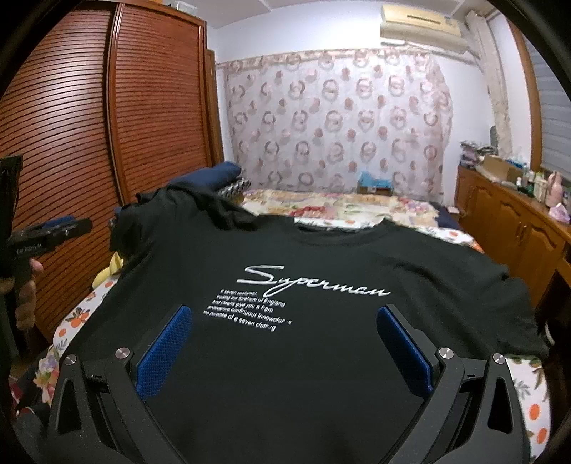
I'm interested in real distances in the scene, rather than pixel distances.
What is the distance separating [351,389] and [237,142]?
2293 millimetres

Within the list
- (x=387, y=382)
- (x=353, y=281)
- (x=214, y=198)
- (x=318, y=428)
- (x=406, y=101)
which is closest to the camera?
(x=318, y=428)

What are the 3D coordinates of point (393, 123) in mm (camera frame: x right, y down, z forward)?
(920, -1022, 1556)

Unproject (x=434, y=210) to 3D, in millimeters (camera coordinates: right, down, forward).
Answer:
(881, -195, 1105)

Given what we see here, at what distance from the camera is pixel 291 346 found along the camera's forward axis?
0.614 feet

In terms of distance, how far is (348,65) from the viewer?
4.673ft

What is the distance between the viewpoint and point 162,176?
0.966m

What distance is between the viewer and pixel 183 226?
0.393m

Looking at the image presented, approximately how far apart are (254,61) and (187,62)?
1030mm

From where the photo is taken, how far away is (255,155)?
2.088 metres

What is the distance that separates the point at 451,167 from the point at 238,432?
221.1 cm

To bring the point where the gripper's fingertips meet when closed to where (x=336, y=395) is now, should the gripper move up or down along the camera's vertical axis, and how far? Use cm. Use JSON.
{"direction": "down", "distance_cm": 7.8}

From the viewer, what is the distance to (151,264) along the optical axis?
0.315 meters

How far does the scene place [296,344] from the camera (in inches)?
7.45

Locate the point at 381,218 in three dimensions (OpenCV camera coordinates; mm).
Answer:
(474, -124, 1039)

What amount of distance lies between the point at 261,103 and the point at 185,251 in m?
1.968

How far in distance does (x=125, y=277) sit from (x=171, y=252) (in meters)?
0.095

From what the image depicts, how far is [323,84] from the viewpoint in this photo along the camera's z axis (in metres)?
1.582

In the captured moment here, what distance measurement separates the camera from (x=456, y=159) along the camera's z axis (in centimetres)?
145.7

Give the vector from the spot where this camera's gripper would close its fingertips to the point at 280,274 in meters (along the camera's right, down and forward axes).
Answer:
(-0.007, 0.003, 0.155)

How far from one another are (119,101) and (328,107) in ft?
5.353

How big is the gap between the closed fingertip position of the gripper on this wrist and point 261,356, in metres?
0.082

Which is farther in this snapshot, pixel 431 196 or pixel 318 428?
pixel 431 196

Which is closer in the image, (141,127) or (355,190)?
(141,127)

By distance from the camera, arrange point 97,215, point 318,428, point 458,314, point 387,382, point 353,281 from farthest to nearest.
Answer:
point 97,215, point 353,281, point 458,314, point 387,382, point 318,428

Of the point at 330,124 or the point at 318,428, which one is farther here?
the point at 330,124

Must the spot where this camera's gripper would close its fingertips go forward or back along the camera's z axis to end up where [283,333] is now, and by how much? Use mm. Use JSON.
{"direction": "forward", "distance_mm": 72}
